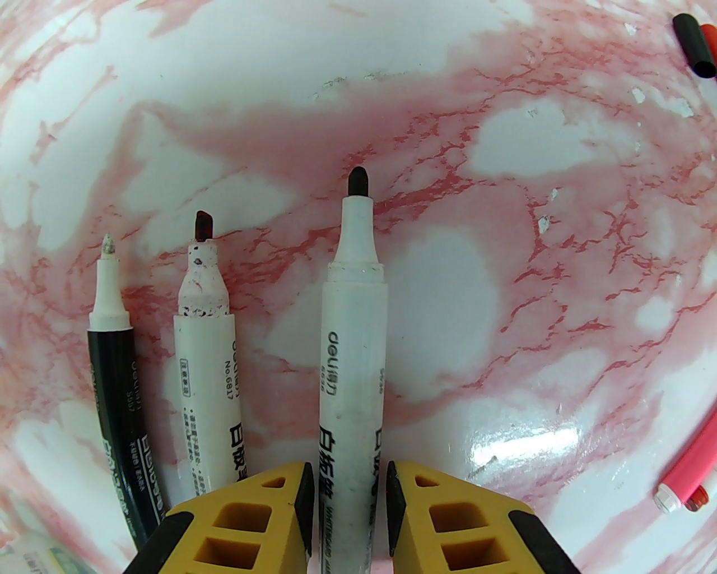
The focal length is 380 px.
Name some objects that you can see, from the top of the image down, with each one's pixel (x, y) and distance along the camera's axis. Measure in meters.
1. black marker cap: [358, 181]; 0.086 m
2. black marker pen: [111, 342]; 0.086 m

